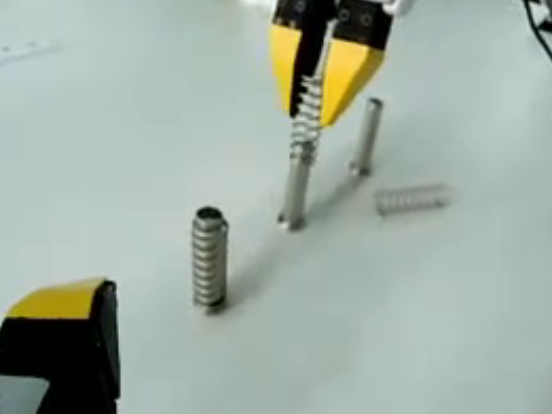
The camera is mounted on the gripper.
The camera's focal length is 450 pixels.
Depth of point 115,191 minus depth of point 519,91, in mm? -253 millimetres
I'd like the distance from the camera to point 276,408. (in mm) 180 millimetres
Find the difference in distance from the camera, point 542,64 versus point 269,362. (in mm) 474 millimetres
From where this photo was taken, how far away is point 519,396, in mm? 184 millimetres
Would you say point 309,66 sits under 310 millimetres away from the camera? Yes
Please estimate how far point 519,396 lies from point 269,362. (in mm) 120 millimetres
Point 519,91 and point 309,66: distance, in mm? 447 millimetres
